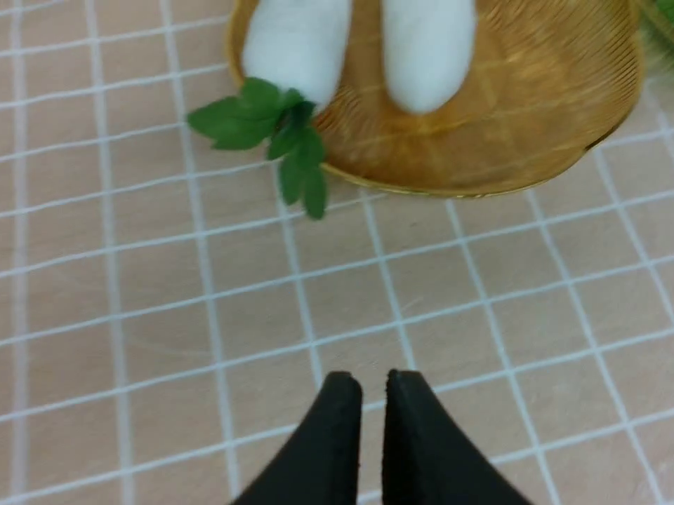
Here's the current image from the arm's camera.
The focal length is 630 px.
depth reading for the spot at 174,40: 16.5 inches
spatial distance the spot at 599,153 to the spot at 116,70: 12.0 inches
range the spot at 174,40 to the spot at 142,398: 9.1 inches
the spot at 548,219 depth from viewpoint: 14.3 inches
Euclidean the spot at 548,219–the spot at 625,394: 4.1 inches
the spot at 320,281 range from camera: 13.6 inches
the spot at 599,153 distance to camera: 15.0 inches
